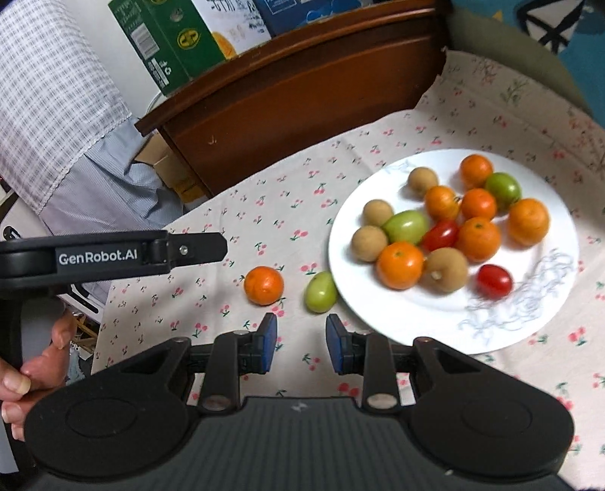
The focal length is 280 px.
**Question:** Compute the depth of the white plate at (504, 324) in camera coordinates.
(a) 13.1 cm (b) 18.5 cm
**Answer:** (a) 13.1 cm

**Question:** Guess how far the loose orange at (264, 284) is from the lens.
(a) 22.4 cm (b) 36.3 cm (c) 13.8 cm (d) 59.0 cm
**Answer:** (a) 22.4 cm

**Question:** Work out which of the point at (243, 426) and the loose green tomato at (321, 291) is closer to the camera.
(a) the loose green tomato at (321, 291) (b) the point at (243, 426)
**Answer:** (b) the point at (243, 426)

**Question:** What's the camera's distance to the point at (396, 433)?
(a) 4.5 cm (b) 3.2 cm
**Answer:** (a) 4.5 cm

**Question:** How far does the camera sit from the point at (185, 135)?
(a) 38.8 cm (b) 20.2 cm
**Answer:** (a) 38.8 cm

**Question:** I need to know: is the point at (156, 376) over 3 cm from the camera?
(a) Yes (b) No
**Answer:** (a) Yes

